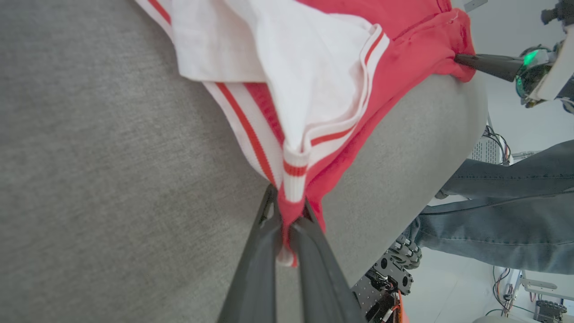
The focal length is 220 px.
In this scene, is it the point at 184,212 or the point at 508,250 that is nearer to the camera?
the point at 184,212

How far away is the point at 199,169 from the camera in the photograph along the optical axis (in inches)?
4.84

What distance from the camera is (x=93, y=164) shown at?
4.01 inches

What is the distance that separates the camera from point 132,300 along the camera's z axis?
0.106 metres

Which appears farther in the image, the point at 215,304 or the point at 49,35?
the point at 215,304

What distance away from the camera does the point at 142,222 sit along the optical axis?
109 millimetres

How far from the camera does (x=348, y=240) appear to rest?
7.31 inches

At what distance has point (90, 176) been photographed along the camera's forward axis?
0.101m

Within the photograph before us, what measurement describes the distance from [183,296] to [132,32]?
0.145m

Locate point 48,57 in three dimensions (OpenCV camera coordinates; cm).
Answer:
(-11.2, -4.5, 9.7)

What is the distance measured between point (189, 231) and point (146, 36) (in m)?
0.109

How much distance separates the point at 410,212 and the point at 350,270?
0.326 feet

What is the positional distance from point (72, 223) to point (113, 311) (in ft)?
0.156

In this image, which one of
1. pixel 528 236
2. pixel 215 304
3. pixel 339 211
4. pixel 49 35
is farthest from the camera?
pixel 528 236

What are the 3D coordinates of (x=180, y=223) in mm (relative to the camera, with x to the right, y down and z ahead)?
(-57, 38, 117)

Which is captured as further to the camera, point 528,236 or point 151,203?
point 528,236

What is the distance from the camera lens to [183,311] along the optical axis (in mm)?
118

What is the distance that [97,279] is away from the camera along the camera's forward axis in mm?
100

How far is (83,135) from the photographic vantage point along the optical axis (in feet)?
0.331

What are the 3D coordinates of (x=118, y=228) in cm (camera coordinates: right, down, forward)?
(-8.2, 3.7, 10.5)

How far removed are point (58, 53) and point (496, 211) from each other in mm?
872

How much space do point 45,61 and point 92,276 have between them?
0.103 metres

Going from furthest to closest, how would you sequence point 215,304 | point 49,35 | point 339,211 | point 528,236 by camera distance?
1. point 528,236
2. point 339,211
3. point 215,304
4. point 49,35
